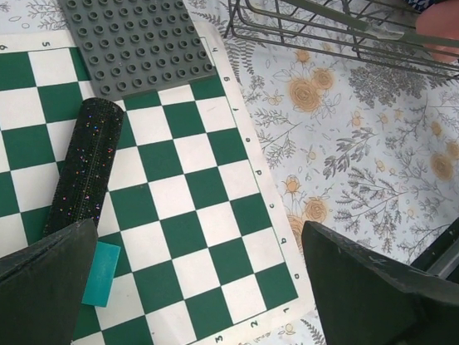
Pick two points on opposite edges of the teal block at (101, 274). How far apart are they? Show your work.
True size ≈ 4.9 cm
Opposite edges: (94, 305), (109, 244)
Size in pixels = √((109 - 94)² + (305 - 244)²) = 63 px
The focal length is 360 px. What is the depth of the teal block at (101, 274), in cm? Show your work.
Distance = focal length × true size / size in pixels = 360 × 4.9 / 63 = 28.0 cm
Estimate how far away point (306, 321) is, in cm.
35.1
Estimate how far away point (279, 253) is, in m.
0.360
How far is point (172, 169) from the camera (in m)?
0.346
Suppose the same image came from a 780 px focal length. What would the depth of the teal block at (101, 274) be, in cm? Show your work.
Distance = focal length × true size / size in pixels = 780 × 4.9 / 63 = 60.7 cm
